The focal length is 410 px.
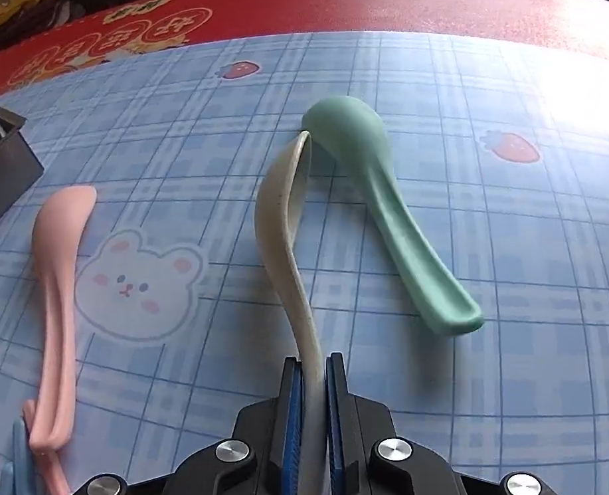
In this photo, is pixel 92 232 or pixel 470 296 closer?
pixel 470 296

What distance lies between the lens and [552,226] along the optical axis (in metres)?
0.150

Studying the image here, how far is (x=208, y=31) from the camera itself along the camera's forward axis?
321mm

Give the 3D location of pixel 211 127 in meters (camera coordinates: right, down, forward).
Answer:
(-0.052, -0.068, 0.221)

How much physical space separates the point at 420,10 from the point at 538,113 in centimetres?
16.4

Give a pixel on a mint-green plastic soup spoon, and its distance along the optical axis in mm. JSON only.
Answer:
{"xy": [386, 212], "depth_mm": 159}

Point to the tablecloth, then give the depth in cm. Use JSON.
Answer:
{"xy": [585, 298], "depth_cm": 12.8}

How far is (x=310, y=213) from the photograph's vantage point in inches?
6.70

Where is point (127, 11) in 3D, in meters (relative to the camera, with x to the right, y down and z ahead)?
(-0.228, -0.309, 0.433)

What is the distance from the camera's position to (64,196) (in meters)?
0.179

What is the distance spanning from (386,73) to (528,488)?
0.763 ft

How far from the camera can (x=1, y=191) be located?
204 millimetres

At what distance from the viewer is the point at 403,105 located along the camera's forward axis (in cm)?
21.0

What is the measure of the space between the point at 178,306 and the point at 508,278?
4.92 inches

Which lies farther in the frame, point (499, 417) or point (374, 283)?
point (374, 283)

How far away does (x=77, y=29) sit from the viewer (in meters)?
0.446

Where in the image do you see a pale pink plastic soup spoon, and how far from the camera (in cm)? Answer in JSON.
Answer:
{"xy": [57, 285], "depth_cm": 15.4}

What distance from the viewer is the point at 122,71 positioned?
30.0 centimetres

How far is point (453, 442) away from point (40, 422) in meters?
0.139

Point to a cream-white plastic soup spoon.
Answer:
(283, 218)
